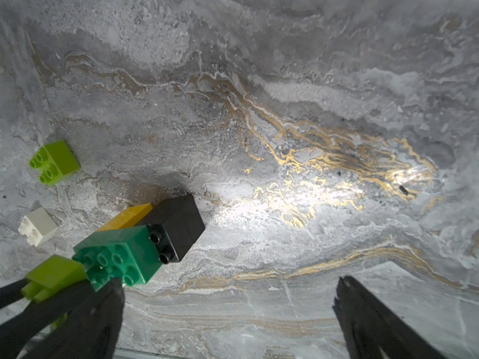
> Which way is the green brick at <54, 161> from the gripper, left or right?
left
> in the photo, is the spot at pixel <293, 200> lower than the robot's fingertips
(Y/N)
N
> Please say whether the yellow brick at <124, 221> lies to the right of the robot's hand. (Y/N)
N
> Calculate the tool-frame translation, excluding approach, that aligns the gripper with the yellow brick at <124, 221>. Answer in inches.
left 3.6 inches and down 1.5 inches
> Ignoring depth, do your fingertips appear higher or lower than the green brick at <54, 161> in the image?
lower
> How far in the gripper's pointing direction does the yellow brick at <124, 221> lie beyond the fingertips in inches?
around 3.3 inches
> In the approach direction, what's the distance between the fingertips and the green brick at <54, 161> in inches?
around 5.0 inches
